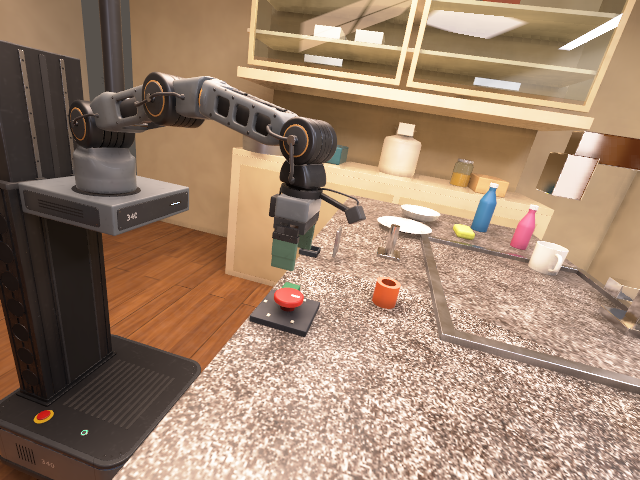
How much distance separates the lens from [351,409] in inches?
16.56

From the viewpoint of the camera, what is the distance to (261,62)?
1.97m

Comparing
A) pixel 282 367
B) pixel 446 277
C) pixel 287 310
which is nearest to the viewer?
pixel 282 367

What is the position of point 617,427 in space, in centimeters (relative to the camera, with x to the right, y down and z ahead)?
(44.0, 27.7, 46.6)

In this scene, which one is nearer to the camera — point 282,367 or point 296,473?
point 296,473

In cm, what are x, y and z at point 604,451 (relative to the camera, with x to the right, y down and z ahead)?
(38.2, 28.4, 42.2)

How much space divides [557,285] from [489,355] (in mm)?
573

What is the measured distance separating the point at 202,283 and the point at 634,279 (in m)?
2.96

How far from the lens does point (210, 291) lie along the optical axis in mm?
2263

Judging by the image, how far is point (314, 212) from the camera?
53.1 cm

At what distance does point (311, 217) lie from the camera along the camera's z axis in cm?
52.0

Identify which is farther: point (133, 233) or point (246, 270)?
point (133, 233)

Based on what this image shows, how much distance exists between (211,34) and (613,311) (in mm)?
3158

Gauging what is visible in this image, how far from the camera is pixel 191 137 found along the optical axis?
3.00 metres

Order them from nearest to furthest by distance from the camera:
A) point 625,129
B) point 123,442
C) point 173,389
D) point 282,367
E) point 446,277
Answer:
point 282,367 < point 446,277 < point 123,442 < point 173,389 < point 625,129

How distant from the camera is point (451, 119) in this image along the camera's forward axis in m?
2.33

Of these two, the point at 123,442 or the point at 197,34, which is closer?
the point at 123,442

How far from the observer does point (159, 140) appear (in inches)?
121.54

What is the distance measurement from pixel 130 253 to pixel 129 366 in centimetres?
164.9

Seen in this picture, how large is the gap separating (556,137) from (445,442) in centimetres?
268.7

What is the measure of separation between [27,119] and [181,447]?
91.8 centimetres

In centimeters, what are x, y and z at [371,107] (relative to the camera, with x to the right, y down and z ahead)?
(39.8, -102.5, 243.4)

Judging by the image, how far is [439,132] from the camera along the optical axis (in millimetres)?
2377
